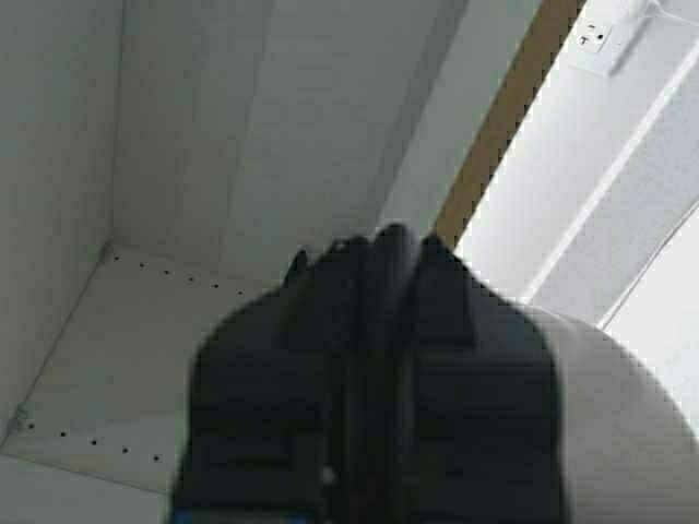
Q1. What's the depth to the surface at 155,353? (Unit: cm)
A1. 81.9 centimetres

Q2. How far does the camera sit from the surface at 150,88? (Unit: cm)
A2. 73.6 centimetres

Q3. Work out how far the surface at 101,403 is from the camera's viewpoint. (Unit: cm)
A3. 75.6 centimetres

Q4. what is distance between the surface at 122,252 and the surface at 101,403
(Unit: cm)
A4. 21.4 centimetres

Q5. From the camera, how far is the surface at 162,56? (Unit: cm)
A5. 70.5 centimetres

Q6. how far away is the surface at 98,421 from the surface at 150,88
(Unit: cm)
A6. 35.9 centimetres

